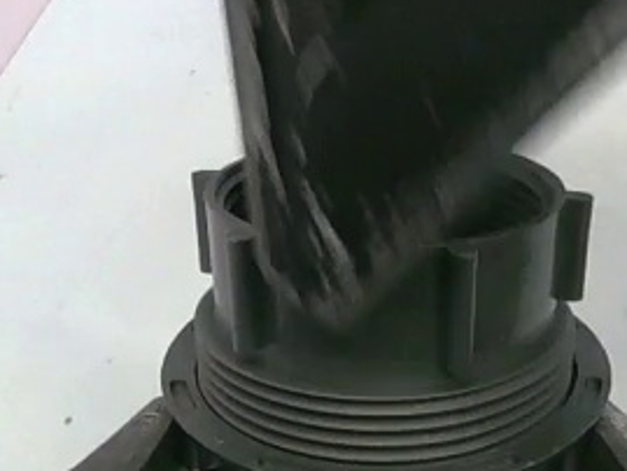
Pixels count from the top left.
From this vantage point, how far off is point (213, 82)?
53.3 cm
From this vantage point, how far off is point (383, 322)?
11.5 cm
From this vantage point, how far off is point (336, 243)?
10.4 cm
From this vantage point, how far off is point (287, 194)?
10.4 cm
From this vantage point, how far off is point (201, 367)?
13.0 cm
